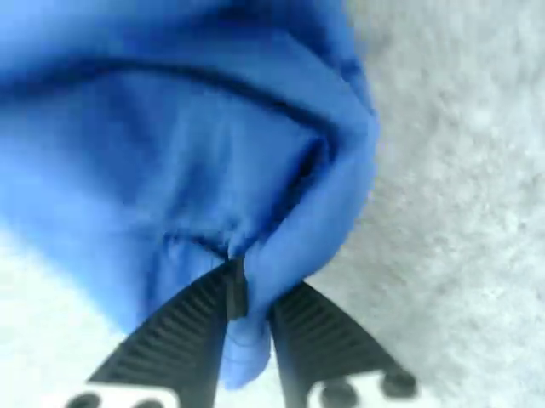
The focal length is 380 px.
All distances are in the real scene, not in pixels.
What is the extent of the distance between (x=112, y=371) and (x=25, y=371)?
0.618ft

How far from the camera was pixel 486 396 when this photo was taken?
8.42 inches

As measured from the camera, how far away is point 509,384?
21.1 centimetres

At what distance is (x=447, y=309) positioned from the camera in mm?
200

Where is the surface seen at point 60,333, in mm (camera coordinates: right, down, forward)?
(-117, 72, 214)

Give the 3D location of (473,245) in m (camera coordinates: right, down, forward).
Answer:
(0.099, 0.020, 0.188)

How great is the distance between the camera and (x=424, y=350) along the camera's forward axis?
207mm

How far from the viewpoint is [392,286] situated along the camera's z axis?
0.646 ft

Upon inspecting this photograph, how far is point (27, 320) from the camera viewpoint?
0.212 metres

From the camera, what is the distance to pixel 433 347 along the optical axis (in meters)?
0.206

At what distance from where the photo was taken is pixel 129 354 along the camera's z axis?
0.289ft

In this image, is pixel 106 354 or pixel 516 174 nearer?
pixel 516 174

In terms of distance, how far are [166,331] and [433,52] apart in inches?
5.87

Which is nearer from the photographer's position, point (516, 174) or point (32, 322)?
point (516, 174)

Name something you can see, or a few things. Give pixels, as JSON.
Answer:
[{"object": "blue shirt", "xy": [171, 144]}]

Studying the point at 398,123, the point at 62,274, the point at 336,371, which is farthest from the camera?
the point at 62,274

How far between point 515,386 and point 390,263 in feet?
0.344
